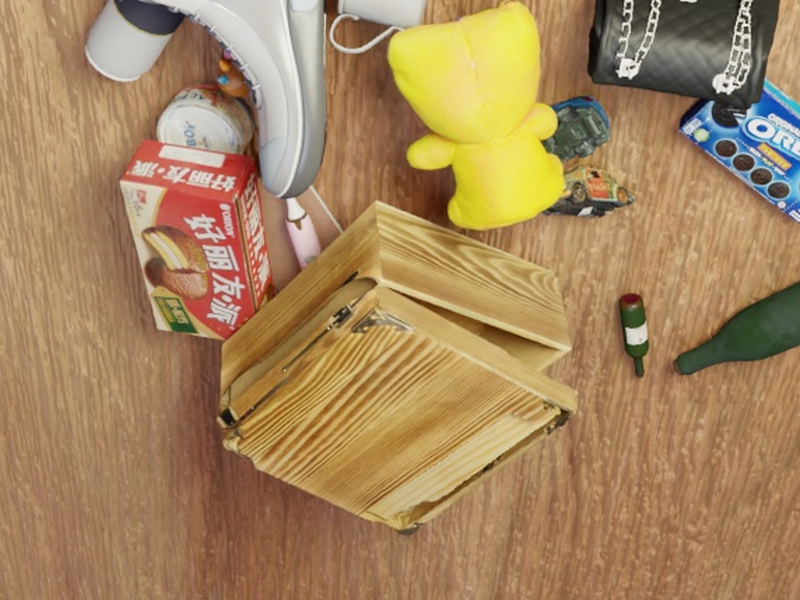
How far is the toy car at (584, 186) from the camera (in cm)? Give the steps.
Endpoints: (545, 213), (634, 197)
True size ≈ 8.3 cm
Size in the image = √((634 - 545)² + (213 - 197)²) = 90 px
Focal length ≈ 1280 px
Depth = focal length × true size / size in the image = 1280 × 8.3 / 90 = 118.0 cm
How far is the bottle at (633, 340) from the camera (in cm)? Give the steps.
Endpoints: (629, 293), (641, 376)
True size ≈ 8.5 cm
Size in the image = √((641 - 629)² + (376 - 293)²) = 84 px
Depth = focal length × true size / size in the image = 1280 × 8.5 / 84 = 129.5 cm
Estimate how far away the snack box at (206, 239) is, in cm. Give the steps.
Endpoints: (196, 148), (196, 335)
True size ≈ 18.5 cm
Size in the image = 335 - 148 = 187 px
Depth = focal length × true size / size in the image = 1280 × 18.5 / 187 = 126.6 cm
